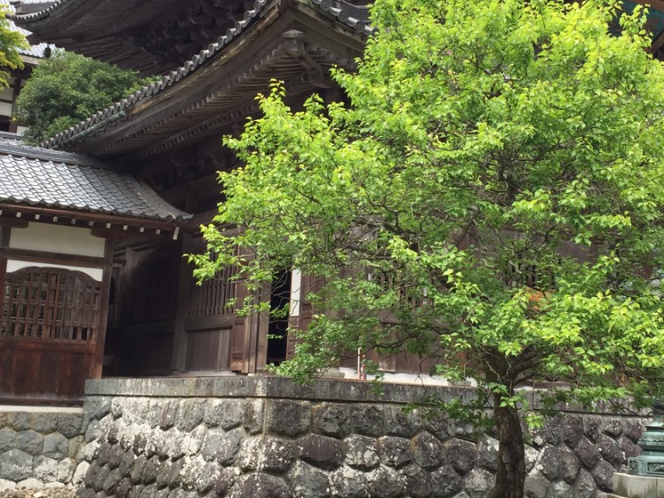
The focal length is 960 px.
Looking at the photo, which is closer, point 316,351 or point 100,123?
point 316,351

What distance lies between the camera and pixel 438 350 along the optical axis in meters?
9.18

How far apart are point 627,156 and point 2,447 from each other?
997 cm

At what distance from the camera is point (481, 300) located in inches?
302

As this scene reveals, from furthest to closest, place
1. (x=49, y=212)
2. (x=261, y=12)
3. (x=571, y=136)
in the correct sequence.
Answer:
(x=49, y=212) > (x=261, y=12) > (x=571, y=136)

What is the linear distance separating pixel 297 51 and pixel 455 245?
117 inches

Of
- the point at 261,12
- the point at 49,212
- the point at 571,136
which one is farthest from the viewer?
the point at 49,212

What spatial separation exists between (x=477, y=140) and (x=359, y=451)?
4552mm

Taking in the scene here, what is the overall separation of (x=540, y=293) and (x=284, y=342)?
7.23 metres

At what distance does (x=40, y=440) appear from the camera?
46.5ft

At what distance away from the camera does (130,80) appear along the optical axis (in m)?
25.2

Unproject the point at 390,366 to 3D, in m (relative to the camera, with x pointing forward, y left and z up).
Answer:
(11.81, -0.71, -1.41)

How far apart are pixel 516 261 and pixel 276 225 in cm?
205

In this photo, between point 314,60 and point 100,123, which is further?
point 100,123

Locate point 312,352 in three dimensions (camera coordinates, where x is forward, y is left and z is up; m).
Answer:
(8.53, 0.17, -0.89)

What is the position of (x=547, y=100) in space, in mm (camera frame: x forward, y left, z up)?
(7294, -1660, 1140)

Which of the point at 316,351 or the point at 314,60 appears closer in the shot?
the point at 316,351

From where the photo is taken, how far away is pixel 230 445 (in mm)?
10582

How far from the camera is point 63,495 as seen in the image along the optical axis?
14.0 m

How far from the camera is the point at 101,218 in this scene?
558 inches

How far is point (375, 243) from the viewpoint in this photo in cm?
811

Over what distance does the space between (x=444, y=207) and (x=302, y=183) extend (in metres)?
1.19

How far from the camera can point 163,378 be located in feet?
41.7
